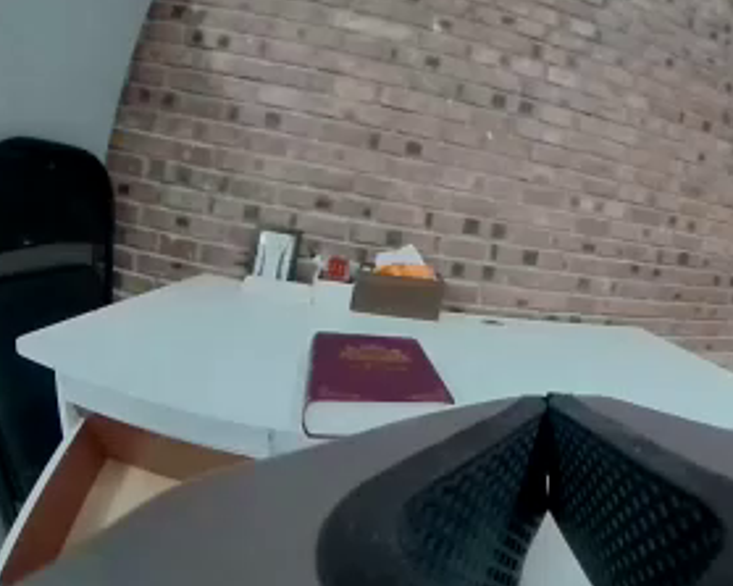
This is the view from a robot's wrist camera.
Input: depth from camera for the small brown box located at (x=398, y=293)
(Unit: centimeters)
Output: 93.5 cm
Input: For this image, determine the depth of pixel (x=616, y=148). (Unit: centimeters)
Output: 92.6 cm
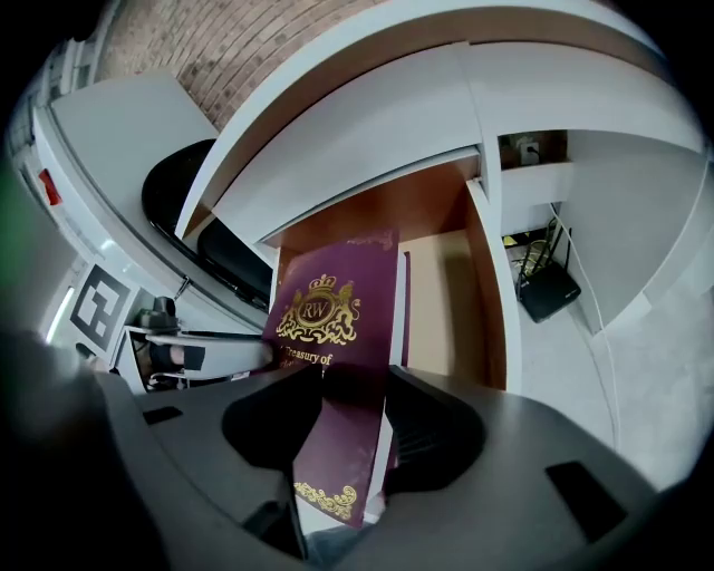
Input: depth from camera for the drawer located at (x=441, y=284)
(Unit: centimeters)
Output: 20.6 cm
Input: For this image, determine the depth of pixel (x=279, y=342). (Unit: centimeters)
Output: 13.8 cm
